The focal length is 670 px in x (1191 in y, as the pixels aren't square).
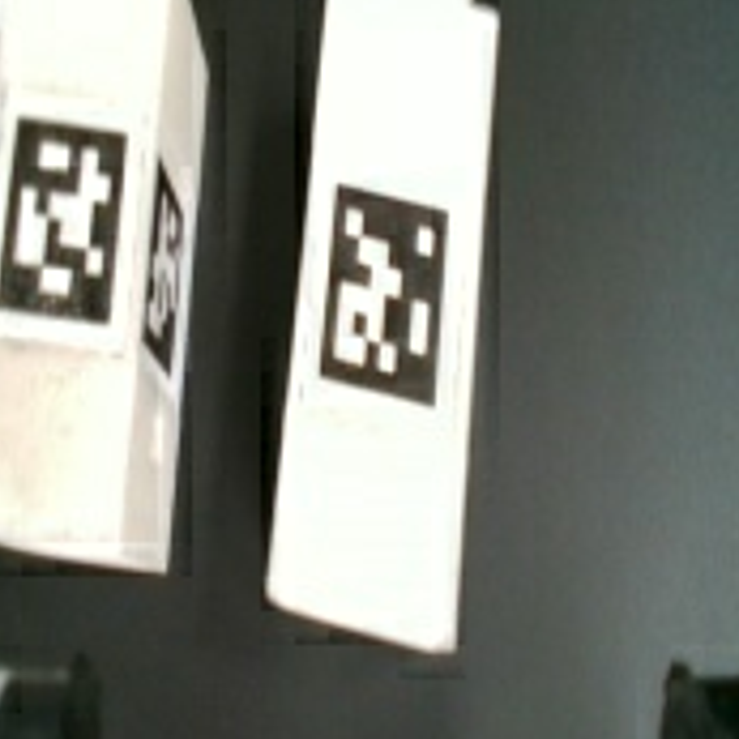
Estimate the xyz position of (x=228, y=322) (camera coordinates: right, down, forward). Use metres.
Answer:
(-0.030, -0.006, 0.142)

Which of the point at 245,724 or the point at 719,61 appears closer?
the point at 245,724

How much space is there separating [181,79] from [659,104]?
0.338 feet

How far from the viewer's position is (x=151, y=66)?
0.390 feet

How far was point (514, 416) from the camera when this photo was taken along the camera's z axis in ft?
0.464

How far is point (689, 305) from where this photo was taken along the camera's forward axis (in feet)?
0.480

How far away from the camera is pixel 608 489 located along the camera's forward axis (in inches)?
5.52

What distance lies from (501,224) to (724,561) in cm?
5.8

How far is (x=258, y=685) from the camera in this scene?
5.19 inches

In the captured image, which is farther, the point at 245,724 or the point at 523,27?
the point at 523,27

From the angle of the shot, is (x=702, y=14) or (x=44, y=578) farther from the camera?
(x=702, y=14)

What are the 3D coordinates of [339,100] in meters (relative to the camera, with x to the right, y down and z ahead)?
(-0.005, -0.027, 0.119)

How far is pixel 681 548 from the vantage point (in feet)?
0.457

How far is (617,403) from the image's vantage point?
0.143 metres

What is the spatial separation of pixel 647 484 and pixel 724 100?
0.053 meters

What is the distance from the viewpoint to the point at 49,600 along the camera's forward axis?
0.437 ft

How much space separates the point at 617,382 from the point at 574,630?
0.031 m

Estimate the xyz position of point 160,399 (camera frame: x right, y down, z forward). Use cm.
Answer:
(-4.0, 0.3, 12.6)

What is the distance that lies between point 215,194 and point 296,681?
0.061 meters

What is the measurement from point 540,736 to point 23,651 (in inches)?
4.02

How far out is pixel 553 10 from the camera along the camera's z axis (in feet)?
0.507
